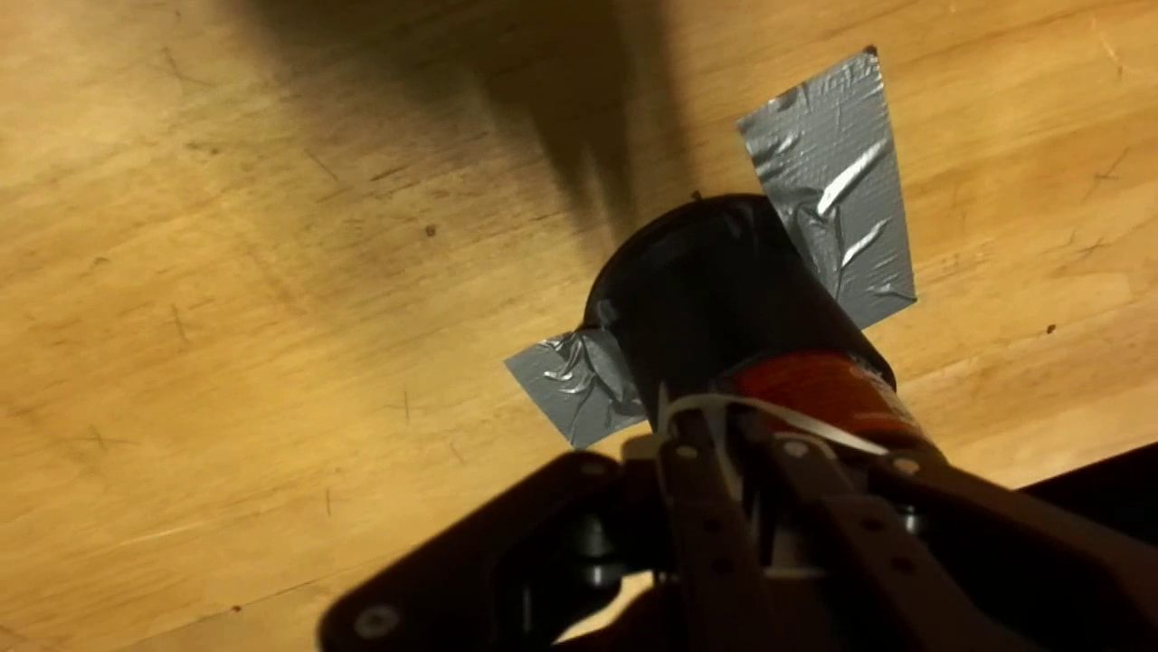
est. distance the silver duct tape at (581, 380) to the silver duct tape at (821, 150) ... 12.9 cm
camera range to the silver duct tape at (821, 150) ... 23.4 cm
